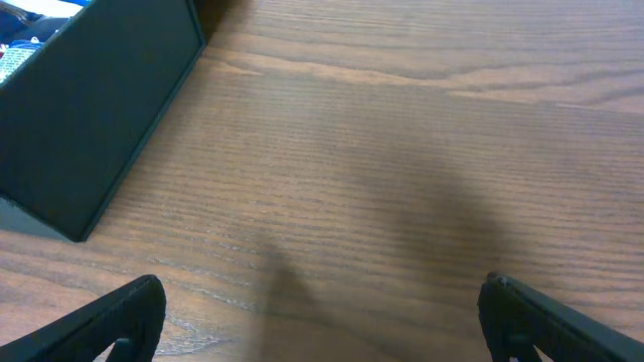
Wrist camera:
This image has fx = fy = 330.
Q1. Depth reading at the surface at [56, 326] in cm?
A1. The surface at [56, 326] lies at roughly 6.3 centimeters from the camera.

Q2. How much distance lies between the surface at [56, 326] and the surface at [105, 32], point to point in cm?
A2. The direct distance between the surface at [56, 326] and the surface at [105, 32] works out to 15.5 centimeters.

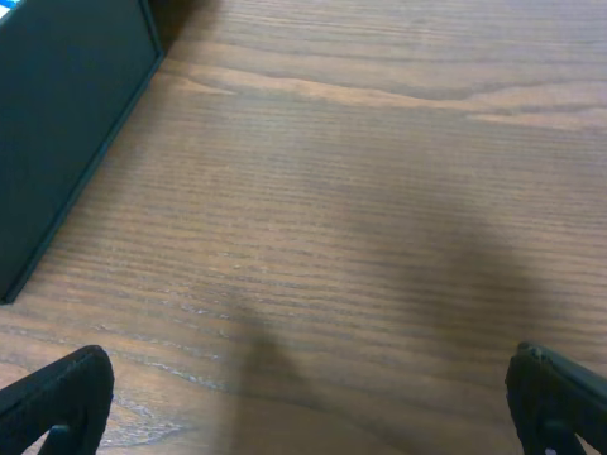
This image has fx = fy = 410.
Q3. Depth reading at the surface at [271, 219] in cm?
A3. The surface at [271, 219] lies at roughly 19.6 centimeters from the camera.

Q4. How much distance lies between the surface at [100, 368] and the surface at [439, 152], point to point in cm?
A4. The direct distance between the surface at [100, 368] and the surface at [439, 152] works out to 18.9 centimeters.

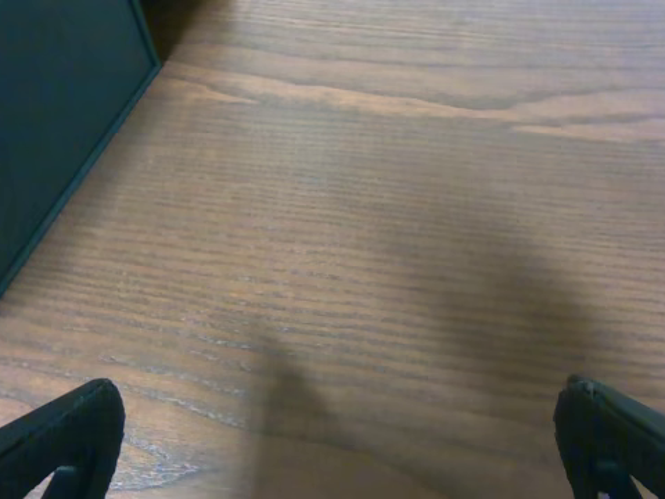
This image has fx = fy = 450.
Q5. Depth reading at the surface at [175, 415] in cm?
A5. The surface at [175, 415] lies at roughly 15.5 centimeters from the camera.

Q6. How much distance lies between the surface at [175, 415] and the surface at [398, 46], point to point in cm?
A6. The direct distance between the surface at [175, 415] and the surface at [398, 46] works out to 23.8 centimeters.

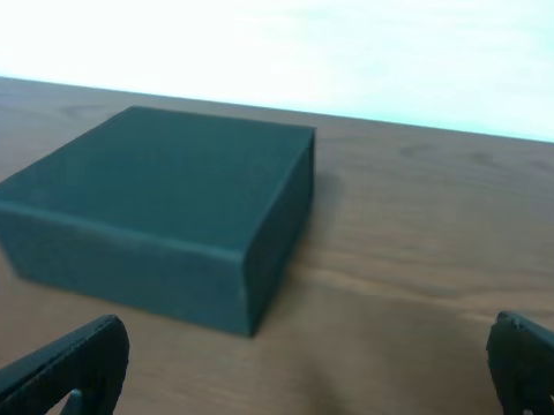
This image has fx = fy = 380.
Q7. Depth reading at the surface at [0, 24] in cm?
A7. The surface at [0, 24] lies at roughly 71.6 centimeters from the camera.

Q8. How much distance lies between the surface at [137, 283] and the surface at [379, 113], point to point in cm?
A8. The direct distance between the surface at [137, 283] and the surface at [379, 113] works out to 43.1 centimeters.

